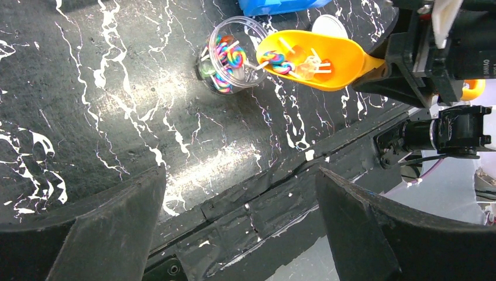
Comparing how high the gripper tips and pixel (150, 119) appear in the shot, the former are lower.
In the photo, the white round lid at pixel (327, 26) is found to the right of the gripper.
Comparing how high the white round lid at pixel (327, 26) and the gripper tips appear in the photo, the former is higher.
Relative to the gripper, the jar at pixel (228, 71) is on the left.
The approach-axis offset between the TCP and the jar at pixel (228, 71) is 0.184 m.
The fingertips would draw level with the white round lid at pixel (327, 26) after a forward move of 0.357 m.
